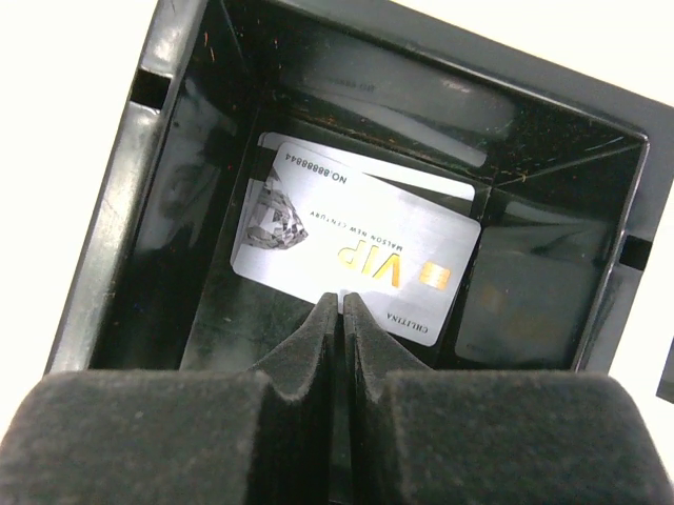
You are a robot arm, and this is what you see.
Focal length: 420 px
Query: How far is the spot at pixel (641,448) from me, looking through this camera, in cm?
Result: 3.1
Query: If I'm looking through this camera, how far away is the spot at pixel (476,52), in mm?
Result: 106
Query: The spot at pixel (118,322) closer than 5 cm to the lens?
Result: No
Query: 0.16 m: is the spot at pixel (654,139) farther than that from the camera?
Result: No
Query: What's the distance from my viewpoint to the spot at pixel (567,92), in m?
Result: 0.108
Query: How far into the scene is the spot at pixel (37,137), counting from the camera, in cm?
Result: 15.3
